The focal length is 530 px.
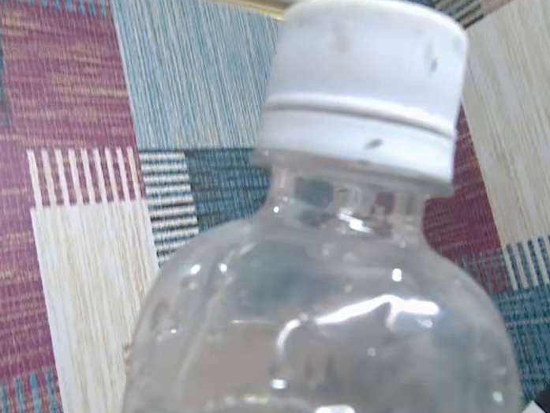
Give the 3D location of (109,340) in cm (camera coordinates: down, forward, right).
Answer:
(14.2, 59.1, -18.7)

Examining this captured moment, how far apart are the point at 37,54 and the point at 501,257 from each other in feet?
2.176

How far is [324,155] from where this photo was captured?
0.076 metres

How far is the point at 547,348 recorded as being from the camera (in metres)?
0.739

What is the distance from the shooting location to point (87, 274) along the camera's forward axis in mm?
590

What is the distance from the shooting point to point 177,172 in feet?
2.296

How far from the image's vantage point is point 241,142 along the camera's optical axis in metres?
0.788

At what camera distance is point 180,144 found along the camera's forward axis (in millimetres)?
711

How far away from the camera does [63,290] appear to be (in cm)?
57.0

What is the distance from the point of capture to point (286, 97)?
0.261 ft

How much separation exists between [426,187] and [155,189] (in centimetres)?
61.8

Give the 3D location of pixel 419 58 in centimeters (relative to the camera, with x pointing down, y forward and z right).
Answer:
(-1.9, 7.4, 2.0)

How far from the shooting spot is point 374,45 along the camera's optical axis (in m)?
0.074

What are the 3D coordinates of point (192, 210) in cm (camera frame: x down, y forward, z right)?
(0.6, 70.4, -11.0)
